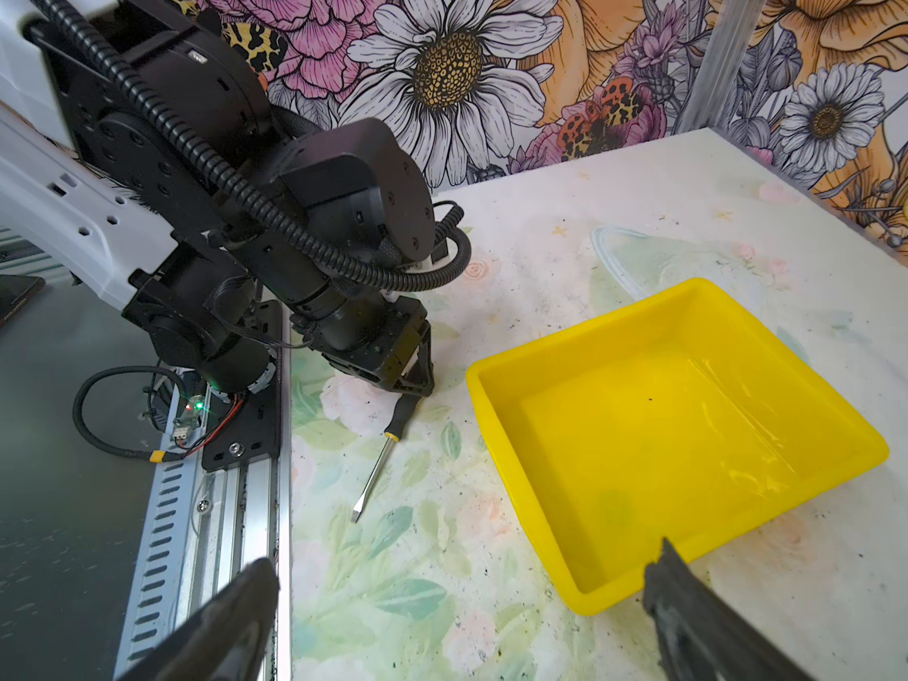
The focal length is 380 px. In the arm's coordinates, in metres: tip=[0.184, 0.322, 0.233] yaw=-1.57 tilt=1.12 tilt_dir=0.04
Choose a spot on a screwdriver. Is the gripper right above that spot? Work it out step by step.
Screwdriver: pixel (406, 405)
Where the gripper would land: (484, 635)
Error right in the picture ≈ -0.068 m
Error up in the picture ≈ 0.171 m
Picture right, in the arm's axes = (cos(yaw), sin(yaw)) = (cos(-1.57), sin(-1.57)) = (0.001, -1.000)
Picture up, in the arm's axes = (-sin(yaw), cos(yaw)) = (1.000, 0.001)
Move = error right × picture right + error up × picture up = -0.068 × (0.001, -1.000) + 0.171 × (1.000, 0.001) = (0.171, 0.068) m
New position = tip + move = (0.184, 0.322) + (0.171, 0.068) = (0.355, 0.390) m
Distance to move = √(0.171² + 0.068²) = 0.184 m
Lined up (within 0.02 m)? 0.184 ≥ 0.02, so no
